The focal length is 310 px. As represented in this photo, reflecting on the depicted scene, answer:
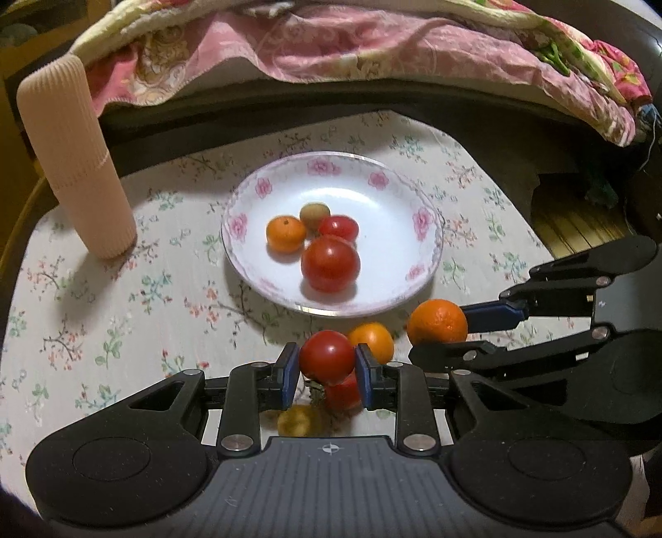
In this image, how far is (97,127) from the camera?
0.530 feet

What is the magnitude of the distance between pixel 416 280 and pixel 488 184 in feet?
0.716

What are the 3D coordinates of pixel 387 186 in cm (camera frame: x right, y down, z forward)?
(5.6, -9.0, 28.7)

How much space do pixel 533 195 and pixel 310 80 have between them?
0.855m

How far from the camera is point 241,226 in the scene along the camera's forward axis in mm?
246

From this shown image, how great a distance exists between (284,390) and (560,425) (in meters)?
0.087

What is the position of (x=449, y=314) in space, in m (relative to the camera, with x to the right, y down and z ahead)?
(0.063, 0.018, 0.154)

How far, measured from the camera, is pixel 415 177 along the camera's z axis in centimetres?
33.3

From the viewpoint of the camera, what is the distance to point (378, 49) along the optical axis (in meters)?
0.276

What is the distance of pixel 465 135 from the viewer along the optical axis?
1.419 ft

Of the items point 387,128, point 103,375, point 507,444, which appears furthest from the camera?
point 387,128

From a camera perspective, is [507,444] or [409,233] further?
[409,233]

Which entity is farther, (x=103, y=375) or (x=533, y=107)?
(x=533, y=107)

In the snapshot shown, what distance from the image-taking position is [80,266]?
0.229m

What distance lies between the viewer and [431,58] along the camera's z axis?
1.016ft

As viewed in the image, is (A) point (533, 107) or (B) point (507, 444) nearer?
(B) point (507, 444)

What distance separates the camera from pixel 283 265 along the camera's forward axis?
0.245 metres

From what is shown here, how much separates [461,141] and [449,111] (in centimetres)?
6.9

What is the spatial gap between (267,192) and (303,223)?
5.3cm

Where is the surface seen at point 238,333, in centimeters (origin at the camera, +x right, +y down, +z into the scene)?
(-6.7, 3.9, 21.6)

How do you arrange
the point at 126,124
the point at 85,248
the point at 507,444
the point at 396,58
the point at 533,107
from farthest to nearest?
the point at 533,107 > the point at 396,58 > the point at 126,124 > the point at 85,248 > the point at 507,444

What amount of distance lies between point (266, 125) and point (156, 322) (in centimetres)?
24.2

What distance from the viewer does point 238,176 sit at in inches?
12.50
